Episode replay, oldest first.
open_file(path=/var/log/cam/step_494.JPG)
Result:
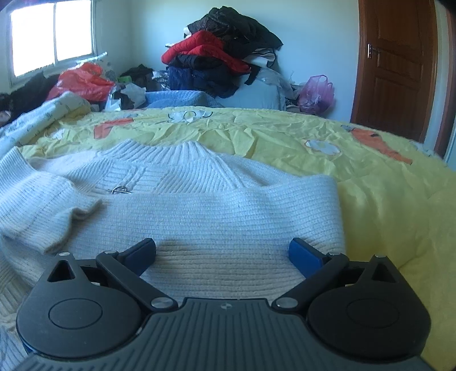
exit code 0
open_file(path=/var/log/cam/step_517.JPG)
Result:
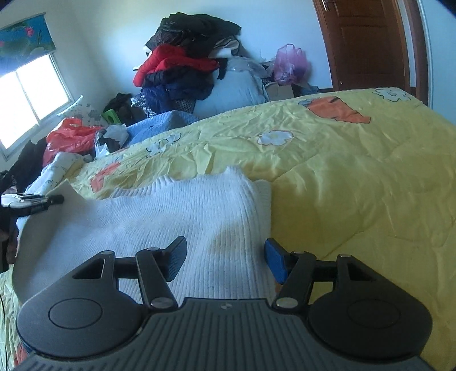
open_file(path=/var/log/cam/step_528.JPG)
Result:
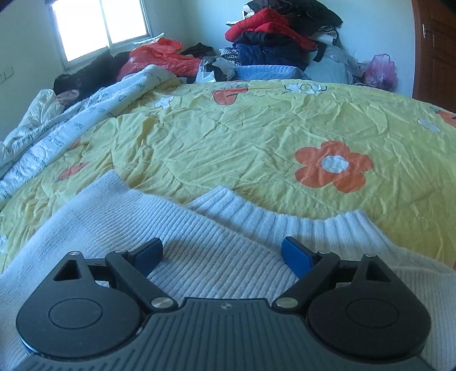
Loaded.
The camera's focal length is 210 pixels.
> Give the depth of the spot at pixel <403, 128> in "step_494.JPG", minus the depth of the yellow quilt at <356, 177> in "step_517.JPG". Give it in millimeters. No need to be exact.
1274 mm
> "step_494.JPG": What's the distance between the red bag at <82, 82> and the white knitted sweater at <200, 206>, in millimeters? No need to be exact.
904 mm
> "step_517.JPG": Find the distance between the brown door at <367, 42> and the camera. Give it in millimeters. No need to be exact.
1258 mm
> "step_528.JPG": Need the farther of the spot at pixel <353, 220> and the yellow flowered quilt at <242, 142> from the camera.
the yellow flowered quilt at <242, 142>
